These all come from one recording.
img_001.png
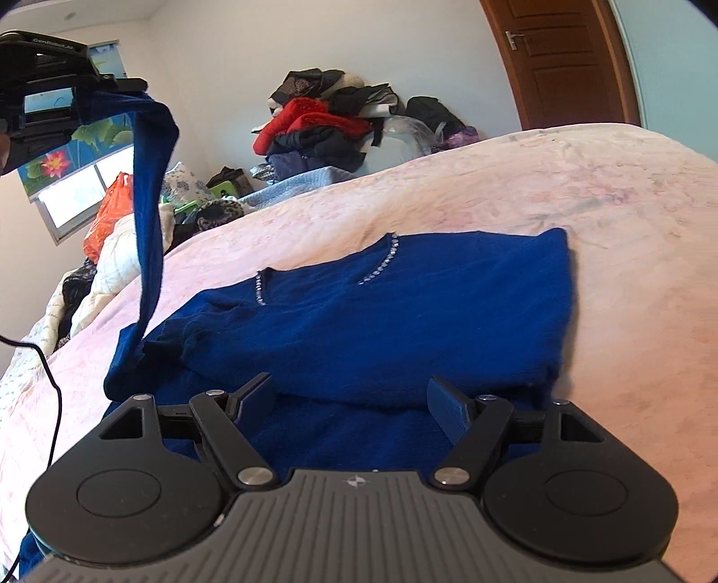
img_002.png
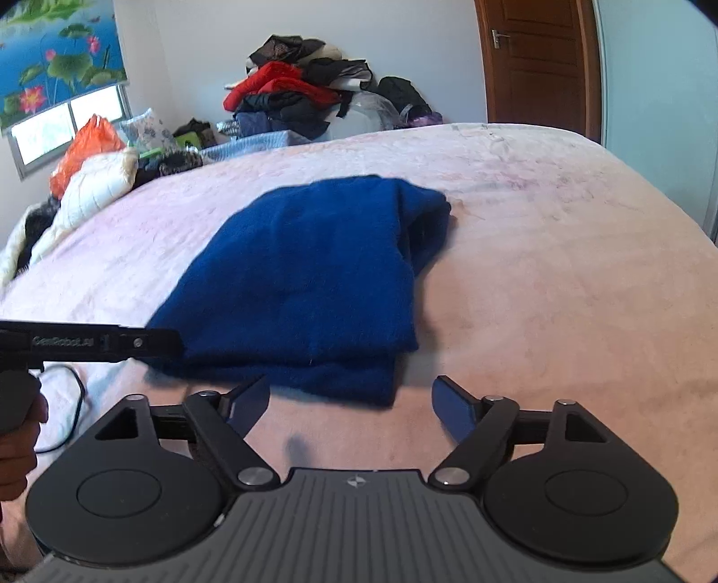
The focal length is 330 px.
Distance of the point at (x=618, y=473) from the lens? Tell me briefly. It's roughly 46 mm from the lens.
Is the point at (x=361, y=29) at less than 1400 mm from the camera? nope
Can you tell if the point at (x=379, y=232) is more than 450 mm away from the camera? nope
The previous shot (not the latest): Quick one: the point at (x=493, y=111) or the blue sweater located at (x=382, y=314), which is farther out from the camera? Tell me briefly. The point at (x=493, y=111).
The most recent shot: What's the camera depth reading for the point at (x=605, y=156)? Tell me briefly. Around 429 mm.
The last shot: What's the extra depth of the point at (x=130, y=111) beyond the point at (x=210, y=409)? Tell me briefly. Roughly 1935 mm.
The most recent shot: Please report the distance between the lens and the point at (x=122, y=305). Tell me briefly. About 318 mm.
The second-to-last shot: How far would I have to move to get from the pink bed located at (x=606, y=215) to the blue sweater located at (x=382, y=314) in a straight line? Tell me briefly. I'd say 243 mm.
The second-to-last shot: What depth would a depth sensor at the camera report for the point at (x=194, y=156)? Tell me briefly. 2662 mm.
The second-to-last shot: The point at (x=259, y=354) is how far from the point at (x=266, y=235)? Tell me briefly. Estimated: 398 mm.
